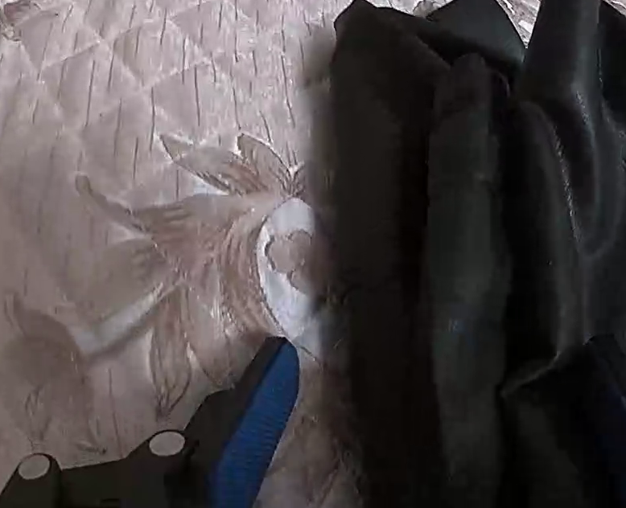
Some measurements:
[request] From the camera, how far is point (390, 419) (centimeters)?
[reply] 11.0
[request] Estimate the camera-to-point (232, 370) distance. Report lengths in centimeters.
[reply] 11.5
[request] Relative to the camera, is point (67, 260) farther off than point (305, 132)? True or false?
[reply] False.
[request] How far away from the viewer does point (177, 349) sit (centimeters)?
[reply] 11.4
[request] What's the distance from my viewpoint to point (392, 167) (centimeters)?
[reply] 13.8
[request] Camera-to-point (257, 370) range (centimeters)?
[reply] 10.6
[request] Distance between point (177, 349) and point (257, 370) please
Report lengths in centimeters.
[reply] 2.2
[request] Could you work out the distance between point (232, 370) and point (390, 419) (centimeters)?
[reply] 3.9
